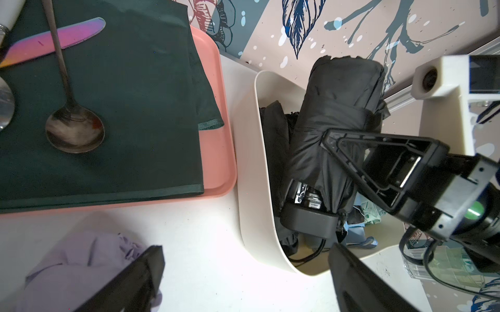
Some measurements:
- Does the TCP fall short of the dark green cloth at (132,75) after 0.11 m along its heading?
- yes
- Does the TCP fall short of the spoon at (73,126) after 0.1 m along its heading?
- no
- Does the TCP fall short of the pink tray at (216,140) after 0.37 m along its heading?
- no
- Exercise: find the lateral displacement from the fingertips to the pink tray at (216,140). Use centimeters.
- left: 4.4 cm
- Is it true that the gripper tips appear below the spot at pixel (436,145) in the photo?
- yes
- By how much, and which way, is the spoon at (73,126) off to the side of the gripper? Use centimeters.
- left: 15.2 cm
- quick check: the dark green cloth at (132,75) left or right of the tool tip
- left
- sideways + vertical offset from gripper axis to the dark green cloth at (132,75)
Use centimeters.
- left: 13.6 cm, up: 7.1 cm
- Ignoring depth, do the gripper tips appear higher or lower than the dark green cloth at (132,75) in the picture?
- lower
